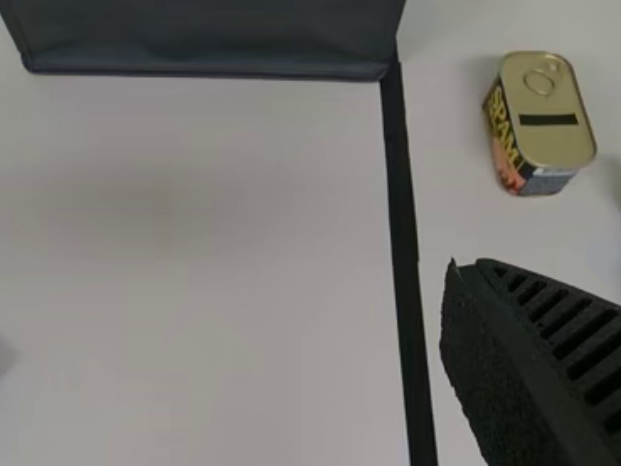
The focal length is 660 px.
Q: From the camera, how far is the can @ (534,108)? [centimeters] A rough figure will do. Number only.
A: 47
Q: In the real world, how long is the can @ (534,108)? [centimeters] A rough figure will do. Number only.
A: 11
